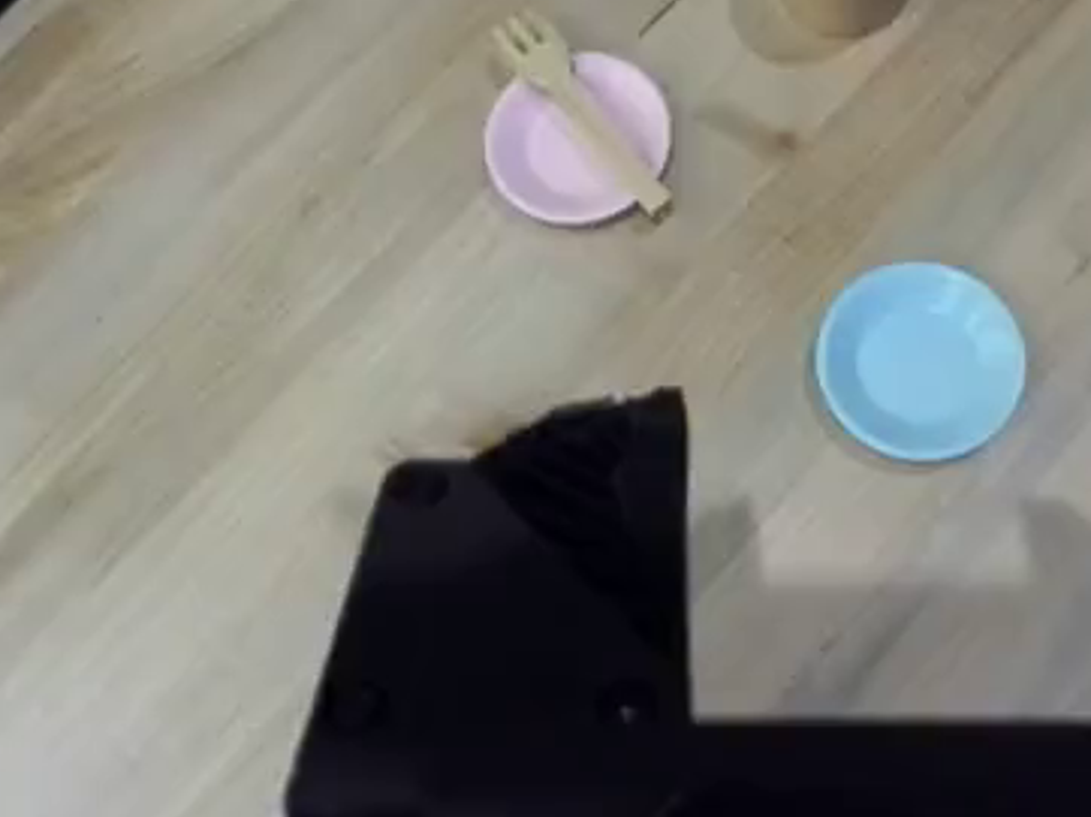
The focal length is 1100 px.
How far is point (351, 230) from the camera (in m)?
0.47
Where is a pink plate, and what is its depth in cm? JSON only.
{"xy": [550, 176], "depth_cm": 46.7}
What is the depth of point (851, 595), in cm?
40.8
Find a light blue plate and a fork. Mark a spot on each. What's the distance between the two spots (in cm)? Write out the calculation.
Light blue plate: at (923, 351), depth ≈ 42.9 cm
Fork: at (528, 40), depth ≈ 46.9 cm
Offset across the image ≈ 20.8 cm
Depth offset = 46.9 - 42.9 = 4.0 cm
Total distance = √(offset across the image² + depth offset²) = √(20.8² + 4.0²) = 21.2 cm
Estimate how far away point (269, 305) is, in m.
0.46
